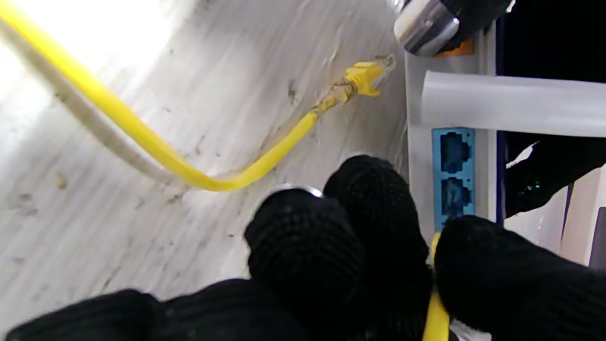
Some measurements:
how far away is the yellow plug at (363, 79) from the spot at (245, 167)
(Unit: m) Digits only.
0.070
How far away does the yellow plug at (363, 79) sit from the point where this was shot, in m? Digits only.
0.187
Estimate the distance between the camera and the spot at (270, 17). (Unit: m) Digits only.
0.167
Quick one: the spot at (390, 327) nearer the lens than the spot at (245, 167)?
yes
